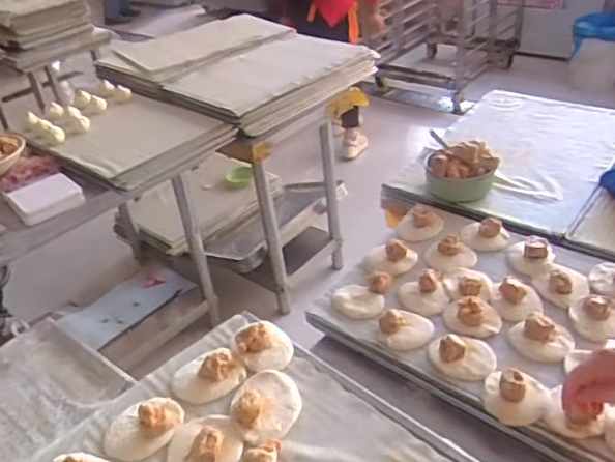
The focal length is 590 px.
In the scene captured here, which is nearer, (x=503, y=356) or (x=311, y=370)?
(x=311, y=370)

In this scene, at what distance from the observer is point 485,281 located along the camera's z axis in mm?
1035

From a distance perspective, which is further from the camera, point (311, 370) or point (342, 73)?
point (342, 73)

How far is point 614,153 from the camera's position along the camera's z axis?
1.288 m

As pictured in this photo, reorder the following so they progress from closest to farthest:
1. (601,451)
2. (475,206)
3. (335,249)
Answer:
(601,451), (475,206), (335,249)

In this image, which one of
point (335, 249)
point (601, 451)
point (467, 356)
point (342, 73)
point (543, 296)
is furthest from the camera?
point (335, 249)

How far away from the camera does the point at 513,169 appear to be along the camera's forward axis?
4.207ft

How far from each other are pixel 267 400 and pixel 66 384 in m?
0.589

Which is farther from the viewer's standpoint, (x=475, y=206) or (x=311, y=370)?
(x=475, y=206)

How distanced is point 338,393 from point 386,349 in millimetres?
183

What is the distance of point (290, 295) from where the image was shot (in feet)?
7.022

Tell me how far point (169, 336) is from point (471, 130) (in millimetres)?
1196

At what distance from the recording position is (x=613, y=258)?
102.1 cm

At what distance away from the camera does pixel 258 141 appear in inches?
68.08

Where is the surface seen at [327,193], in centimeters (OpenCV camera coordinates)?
(8.1, -15.1, 236.1)

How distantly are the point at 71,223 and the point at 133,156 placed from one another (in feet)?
0.786

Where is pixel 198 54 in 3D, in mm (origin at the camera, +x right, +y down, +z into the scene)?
(-381, -616, 2057)

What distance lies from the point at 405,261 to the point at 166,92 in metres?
1.198

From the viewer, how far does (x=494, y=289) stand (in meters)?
1.032

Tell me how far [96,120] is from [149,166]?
0.405 m

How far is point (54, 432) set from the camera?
42.41 inches

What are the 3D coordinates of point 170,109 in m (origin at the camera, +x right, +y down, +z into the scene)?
(-0.423, -0.375, 1.815)

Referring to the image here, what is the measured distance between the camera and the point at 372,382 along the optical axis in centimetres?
94.2
